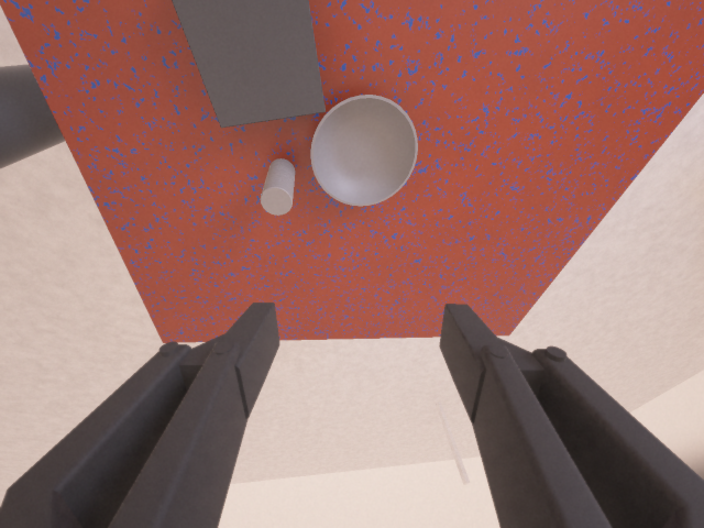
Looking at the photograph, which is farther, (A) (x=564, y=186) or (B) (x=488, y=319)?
(B) (x=488, y=319)

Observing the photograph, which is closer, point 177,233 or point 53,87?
point 53,87

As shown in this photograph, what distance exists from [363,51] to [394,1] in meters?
0.047

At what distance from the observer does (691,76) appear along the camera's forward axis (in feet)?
1.116

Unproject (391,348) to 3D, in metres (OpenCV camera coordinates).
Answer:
(0.287, 0.619, 2.020)

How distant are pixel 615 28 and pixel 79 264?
6.020 ft

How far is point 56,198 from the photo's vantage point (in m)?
1.068

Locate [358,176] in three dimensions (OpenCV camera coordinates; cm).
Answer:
(0.8, -11.6, 36.4)

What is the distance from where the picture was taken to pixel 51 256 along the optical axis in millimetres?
1221

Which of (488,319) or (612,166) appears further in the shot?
(488,319)

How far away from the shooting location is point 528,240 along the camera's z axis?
47.9 cm

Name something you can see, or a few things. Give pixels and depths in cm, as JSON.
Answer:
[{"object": "bowl", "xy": [364, 150], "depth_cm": 34.4}, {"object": "box", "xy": [254, 57], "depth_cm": 25.1}, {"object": "cylinder", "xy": [278, 187], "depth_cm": 27.7}]

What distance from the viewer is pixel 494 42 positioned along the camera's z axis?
0.293 m

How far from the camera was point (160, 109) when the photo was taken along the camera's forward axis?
0.965 ft

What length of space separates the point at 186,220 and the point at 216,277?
0.352ft

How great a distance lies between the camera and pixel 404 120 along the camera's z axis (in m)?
0.308

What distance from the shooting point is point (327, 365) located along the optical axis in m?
2.064

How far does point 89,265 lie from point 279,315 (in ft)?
4.326
